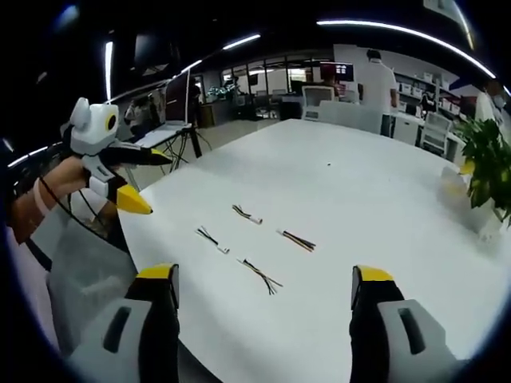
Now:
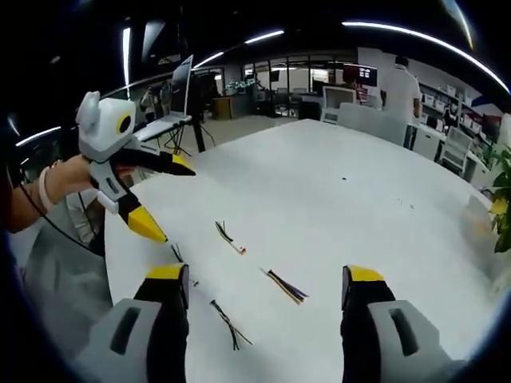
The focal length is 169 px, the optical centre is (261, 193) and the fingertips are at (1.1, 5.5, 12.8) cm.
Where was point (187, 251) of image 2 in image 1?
[213, 231]
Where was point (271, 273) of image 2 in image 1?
[285, 232]
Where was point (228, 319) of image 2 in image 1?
[261, 272]
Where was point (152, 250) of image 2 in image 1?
[179, 236]
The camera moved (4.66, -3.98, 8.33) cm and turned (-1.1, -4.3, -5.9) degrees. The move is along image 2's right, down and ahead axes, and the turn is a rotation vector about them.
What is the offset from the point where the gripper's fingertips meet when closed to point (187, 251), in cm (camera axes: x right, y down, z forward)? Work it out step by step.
Match in image 1: (213, 231)
Lens distortion: too large to triangulate
Depth by eye ≈ 25.9 cm
Right of the camera ≈ -12.7 cm
Down from the camera ≈ 10.0 cm
Offset = (right, down, depth) − fingertips = (-12.7, 10.0, 25.9) − (1.1, 5.5, 12.8) = (-13.8, 4.5, 13.1) cm
Would closing now pinch that exact spot? no
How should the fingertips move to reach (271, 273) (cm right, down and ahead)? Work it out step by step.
Match in image 1: (285, 232)
Lens distortion: too large to triangulate
Depth by eye ≈ 22.3 cm
Right of the camera ≈ 1.4 cm
Down from the camera ≈ 11.4 cm
Offset = (right, down, depth) − fingertips = (1.4, 11.4, 22.3) − (1.1, 5.5, 12.8) = (0.3, 5.9, 9.5) cm
Would closing now pinch that exact spot? no
